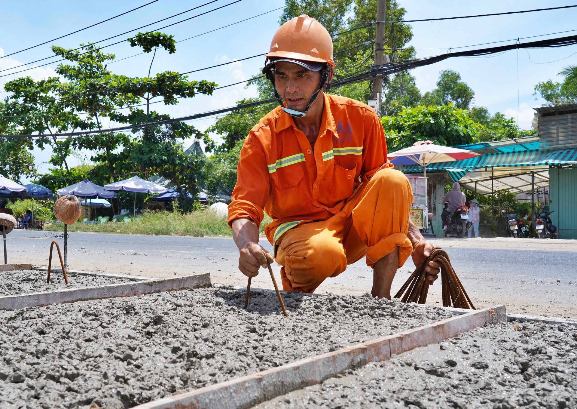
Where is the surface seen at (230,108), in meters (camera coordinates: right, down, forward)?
(-1.56, -2.56, 13.47)

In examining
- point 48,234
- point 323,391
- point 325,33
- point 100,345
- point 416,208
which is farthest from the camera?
point 48,234

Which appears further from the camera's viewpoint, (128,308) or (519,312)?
(519,312)

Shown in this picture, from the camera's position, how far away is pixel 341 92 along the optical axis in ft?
79.3

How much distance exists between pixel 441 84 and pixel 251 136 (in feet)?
124

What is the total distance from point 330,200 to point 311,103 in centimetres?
61

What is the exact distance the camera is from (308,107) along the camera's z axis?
2959 mm

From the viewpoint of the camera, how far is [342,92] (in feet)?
79.7

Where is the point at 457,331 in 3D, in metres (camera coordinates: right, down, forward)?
(0.74, 0.55, 2.20)

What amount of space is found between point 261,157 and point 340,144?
0.50 meters

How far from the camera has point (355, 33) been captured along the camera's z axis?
31531mm

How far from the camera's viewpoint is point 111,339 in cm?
195

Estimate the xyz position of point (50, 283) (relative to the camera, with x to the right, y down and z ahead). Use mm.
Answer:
(-1846, 614, 3898)

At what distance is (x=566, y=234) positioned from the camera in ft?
45.7

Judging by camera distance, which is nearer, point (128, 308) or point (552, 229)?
point (128, 308)

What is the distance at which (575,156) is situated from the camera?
1355cm

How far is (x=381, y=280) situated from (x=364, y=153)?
2.76 ft

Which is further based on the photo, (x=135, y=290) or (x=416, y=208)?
(x=416, y=208)

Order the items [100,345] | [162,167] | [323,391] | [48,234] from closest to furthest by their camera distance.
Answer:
[323,391]
[100,345]
[48,234]
[162,167]

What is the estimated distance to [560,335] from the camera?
2205 mm

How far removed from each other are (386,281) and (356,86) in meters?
23.8

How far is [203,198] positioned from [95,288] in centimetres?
2759

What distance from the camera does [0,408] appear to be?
52.5 inches
